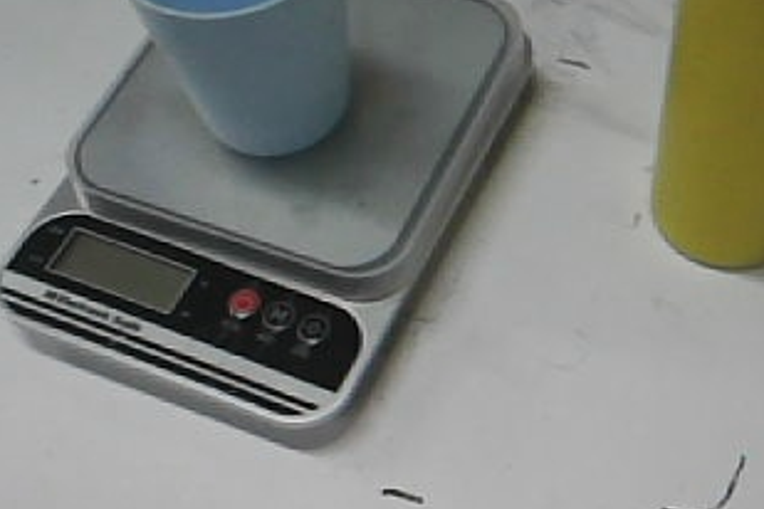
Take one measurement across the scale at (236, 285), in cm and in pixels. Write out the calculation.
Real span ≈ 14.6 cm
Edge pixels: (112, 89), (432, 262)
Span in the image = √((432 - 112)² + (262 - 89)²) = 364 px
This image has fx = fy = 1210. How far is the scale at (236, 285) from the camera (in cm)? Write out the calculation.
Distance = focal length × real span / span in the image = 1210 × 14.6 / 364 = 48.5 cm
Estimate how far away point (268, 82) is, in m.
0.415
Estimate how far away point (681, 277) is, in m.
0.472
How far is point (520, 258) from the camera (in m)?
0.479
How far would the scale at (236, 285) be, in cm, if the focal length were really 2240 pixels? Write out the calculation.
Distance = focal length × real span / span in the image = 2240 × 14.6 / 364 = 89.8 cm
